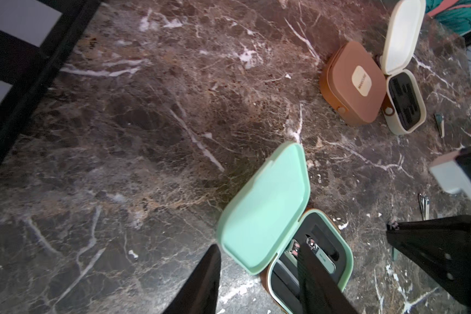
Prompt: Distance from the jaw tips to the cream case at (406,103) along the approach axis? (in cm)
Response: 30.2 cm from the fingertips.

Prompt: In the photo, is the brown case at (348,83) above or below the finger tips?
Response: In the photo, the brown case at (348,83) is above the finger tips.

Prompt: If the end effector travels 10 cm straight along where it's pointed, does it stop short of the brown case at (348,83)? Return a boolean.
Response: true

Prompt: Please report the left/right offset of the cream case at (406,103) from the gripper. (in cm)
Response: 29.6 cm to the right, roughly.

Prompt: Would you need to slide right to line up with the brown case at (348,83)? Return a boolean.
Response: true

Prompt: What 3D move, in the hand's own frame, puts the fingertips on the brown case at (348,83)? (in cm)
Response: Go 13.7 cm to the right, 4.5 cm up and 22.6 cm forward.

